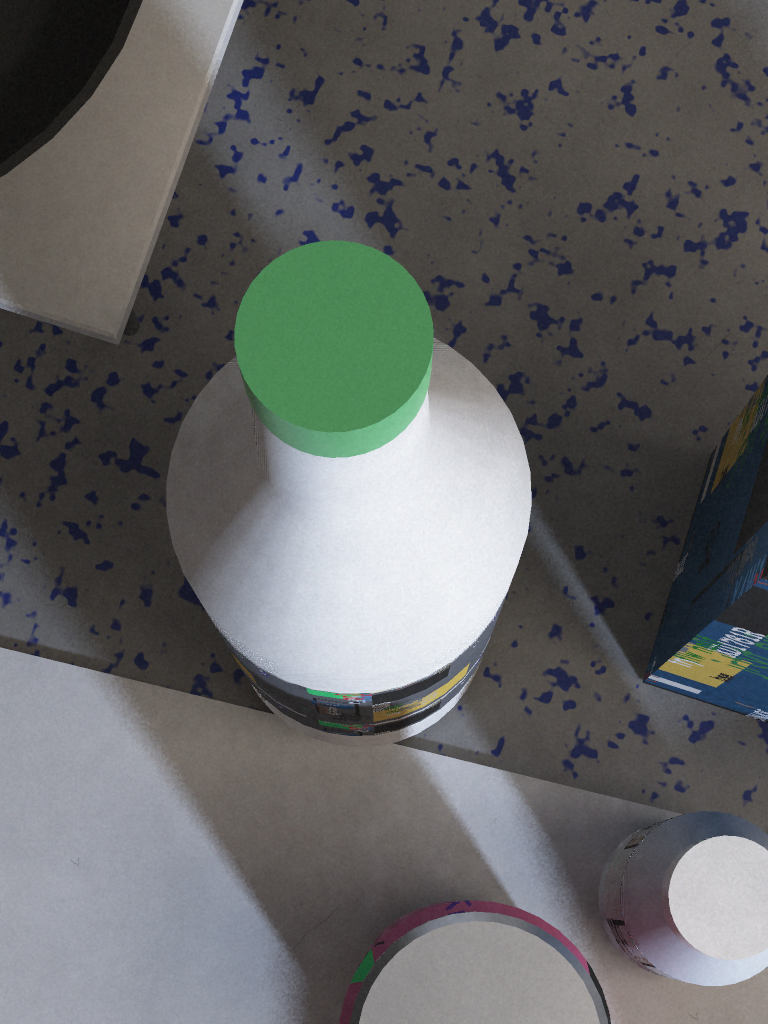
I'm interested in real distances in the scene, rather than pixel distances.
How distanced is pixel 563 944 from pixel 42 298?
212 mm

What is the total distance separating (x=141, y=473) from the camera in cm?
60.3

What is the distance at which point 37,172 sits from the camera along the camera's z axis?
52.0 centimetres

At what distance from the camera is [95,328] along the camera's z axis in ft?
1.681

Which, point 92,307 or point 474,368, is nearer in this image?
point 474,368

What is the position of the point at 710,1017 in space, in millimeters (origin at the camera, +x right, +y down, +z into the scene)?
(94, 146, 568)

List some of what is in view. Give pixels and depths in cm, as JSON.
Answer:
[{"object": "bottle", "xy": [349, 499], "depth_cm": 34.0}]

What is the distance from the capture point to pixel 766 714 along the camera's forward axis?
22.51 inches

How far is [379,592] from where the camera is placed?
377mm

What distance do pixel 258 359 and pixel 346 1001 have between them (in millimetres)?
200

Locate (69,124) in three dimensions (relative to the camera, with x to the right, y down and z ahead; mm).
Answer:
(-84, -103, 523)

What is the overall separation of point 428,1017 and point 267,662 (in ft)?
0.279

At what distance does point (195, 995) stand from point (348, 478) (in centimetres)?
28.8

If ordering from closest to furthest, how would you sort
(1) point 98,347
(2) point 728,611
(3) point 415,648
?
(3) point 415,648
(2) point 728,611
(1) point 98,347

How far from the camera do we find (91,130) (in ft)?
1.715

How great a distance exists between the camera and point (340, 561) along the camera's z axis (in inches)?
14.42

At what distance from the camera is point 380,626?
0.387 metres

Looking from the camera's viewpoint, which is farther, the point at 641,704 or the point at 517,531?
the point at 641,704
